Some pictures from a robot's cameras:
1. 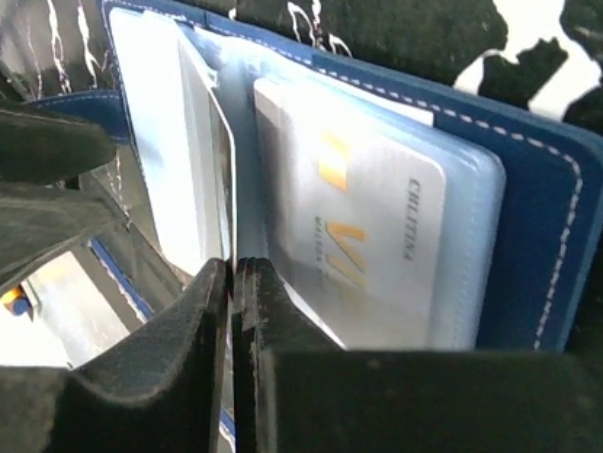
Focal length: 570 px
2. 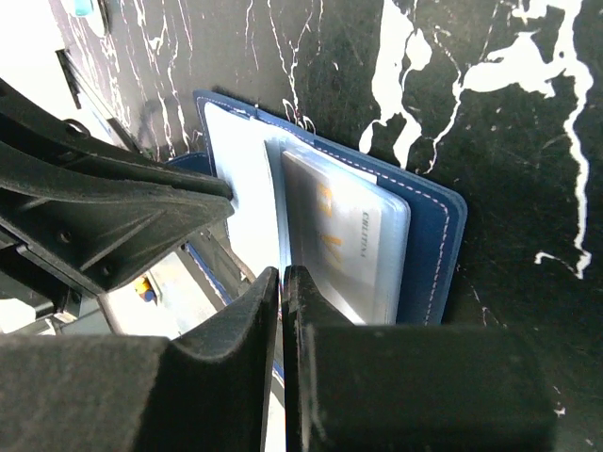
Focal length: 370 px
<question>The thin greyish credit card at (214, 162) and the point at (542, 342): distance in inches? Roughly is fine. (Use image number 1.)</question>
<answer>About 4 inches.</answer>
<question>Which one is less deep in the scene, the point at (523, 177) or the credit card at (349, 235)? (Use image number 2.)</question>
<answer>The point at (523, 177).</answer>
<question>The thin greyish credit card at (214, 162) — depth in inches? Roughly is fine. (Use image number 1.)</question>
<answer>About 6 inches.</answer>
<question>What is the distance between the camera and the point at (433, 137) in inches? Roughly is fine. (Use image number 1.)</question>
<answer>About 4 inches.</answer>
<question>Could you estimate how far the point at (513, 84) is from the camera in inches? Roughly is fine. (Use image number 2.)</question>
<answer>About 3 inches.</answer>
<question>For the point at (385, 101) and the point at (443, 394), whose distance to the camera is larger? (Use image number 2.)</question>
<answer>The point at (385, 101).</answer>
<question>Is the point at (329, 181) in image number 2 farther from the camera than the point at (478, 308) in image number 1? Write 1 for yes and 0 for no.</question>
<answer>1</answer>
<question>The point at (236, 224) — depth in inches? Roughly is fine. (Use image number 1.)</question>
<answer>About 6 inches.</answer>
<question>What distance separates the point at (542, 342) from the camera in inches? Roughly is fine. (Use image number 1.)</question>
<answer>About 4 inches.</answer>
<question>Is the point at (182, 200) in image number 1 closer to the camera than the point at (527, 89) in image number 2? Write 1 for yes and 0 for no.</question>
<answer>0</answer>
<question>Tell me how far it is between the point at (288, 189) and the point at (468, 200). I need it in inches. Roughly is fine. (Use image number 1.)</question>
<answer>About 2 inches.</answer>
